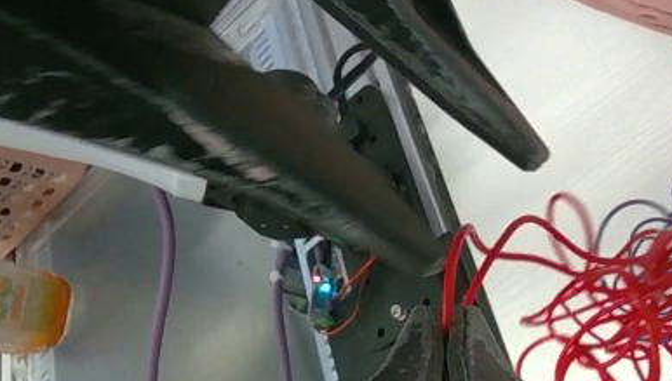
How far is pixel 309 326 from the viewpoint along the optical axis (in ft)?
1.821

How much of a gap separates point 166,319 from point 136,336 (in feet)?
0.138

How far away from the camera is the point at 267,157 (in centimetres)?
13.6

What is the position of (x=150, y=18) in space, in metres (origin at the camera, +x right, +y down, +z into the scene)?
(-0.035, -0.033, 0.154)

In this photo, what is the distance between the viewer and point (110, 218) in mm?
811

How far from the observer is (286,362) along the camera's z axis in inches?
22.00

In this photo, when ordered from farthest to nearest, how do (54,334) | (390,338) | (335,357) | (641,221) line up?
(54,334) → (335,357) → (390,338) → (641,221)

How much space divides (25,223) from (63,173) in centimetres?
8.4

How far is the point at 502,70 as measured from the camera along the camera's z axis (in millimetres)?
503

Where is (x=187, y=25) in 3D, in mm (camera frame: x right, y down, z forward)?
(-30, -34, 165)

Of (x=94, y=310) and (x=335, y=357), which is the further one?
(x=94, y=310)

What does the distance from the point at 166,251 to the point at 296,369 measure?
214mm

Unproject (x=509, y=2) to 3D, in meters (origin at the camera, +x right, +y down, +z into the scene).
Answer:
(0.121, -0.131, 0.518)

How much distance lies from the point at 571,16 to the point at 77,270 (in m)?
0.578

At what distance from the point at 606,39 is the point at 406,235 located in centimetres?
35.4

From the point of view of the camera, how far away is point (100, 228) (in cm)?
81.9

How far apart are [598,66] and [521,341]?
0.572 feet

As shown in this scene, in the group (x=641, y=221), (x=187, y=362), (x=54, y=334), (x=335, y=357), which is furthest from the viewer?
(x=54, y=334)

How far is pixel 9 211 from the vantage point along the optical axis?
2.867 feet

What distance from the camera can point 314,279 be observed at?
0.544m

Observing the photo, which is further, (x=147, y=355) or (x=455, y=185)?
(x=147, y=355)

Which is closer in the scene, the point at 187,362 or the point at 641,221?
the point at 641,221

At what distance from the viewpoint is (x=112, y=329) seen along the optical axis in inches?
29.17
